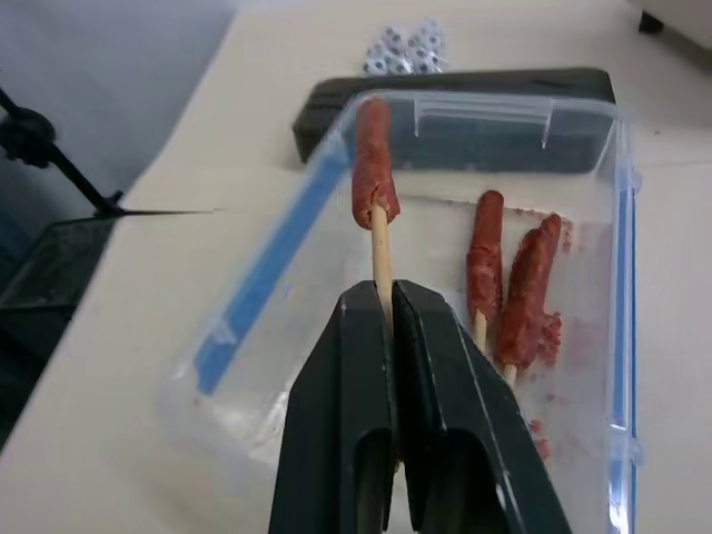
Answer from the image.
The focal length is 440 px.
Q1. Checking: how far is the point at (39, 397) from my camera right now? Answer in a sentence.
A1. The point at (39, 397) has a depth from the camera of 24.4 centimetres.

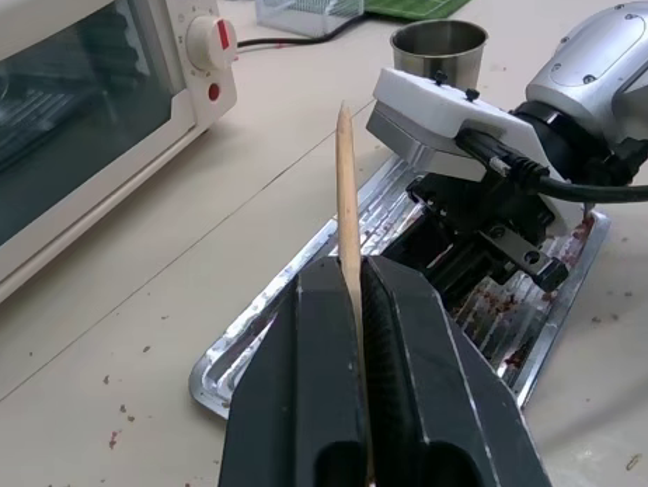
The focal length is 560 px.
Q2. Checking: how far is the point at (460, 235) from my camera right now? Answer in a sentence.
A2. The point at (460, 235) has a depth from the camera of 25.2 centimetres.

